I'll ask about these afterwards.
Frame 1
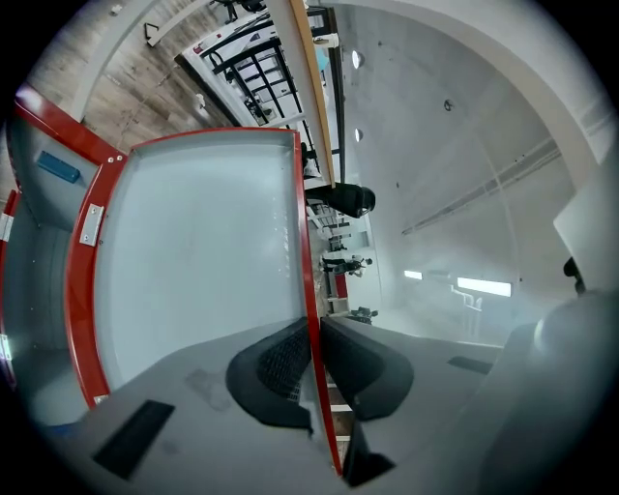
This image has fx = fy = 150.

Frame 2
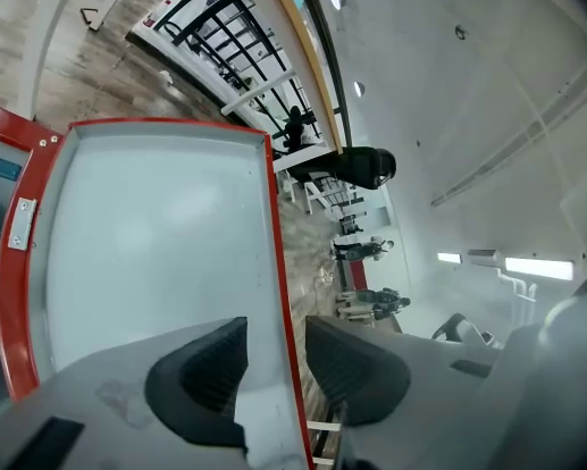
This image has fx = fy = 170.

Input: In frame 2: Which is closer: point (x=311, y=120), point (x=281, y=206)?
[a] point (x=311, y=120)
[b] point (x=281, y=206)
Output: [a]
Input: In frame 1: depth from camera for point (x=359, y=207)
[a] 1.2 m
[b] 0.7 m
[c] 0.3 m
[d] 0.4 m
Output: [a]
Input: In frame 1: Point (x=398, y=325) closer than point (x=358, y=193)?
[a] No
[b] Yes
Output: [a]
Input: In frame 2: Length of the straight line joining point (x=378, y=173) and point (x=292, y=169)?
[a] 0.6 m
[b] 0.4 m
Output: [a]
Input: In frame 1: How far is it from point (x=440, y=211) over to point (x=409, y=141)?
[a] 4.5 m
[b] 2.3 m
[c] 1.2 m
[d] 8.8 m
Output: [b]
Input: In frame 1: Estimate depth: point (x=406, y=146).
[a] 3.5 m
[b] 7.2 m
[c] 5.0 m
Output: [a]
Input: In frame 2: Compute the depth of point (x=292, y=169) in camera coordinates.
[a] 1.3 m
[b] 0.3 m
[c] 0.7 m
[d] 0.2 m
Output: [a]
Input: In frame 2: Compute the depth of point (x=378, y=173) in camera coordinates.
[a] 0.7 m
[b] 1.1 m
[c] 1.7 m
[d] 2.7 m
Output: [b]
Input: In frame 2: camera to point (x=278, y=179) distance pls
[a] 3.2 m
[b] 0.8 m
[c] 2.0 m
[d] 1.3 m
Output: [c]
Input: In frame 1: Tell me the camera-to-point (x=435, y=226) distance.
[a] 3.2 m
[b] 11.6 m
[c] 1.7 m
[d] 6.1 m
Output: [a]
